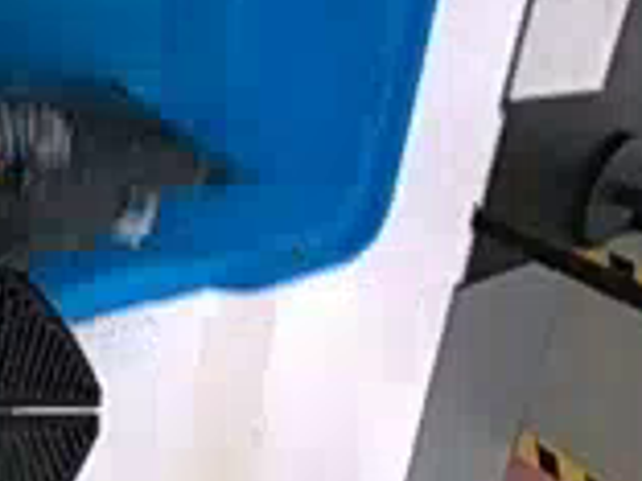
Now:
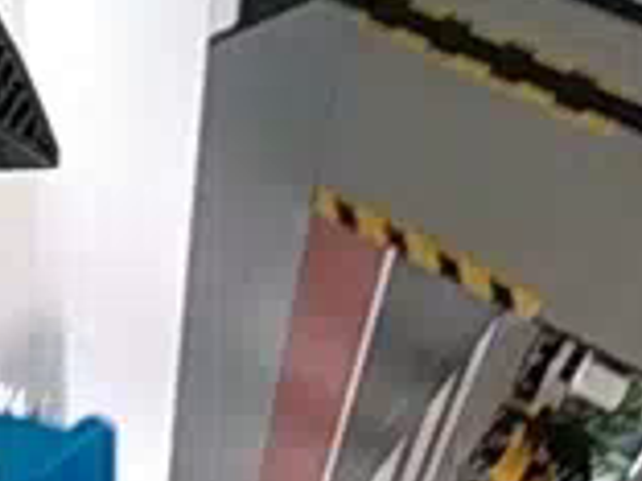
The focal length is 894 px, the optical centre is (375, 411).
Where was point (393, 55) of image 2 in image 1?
[611, 319]
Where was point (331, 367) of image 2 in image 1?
out of view
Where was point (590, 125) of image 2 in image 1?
out of view
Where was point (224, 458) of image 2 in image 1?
out of view
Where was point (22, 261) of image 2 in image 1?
out of view
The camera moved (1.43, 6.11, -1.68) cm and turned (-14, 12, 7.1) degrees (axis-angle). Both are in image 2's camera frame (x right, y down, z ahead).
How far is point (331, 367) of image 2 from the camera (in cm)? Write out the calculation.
Same point in image 1: out of view, so can't triangulate
Depth ≈ 396.2 cm
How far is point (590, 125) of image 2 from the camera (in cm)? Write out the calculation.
Same point in image 1: out of view, so can't triangulate
Depth ≈ 233.6 cm
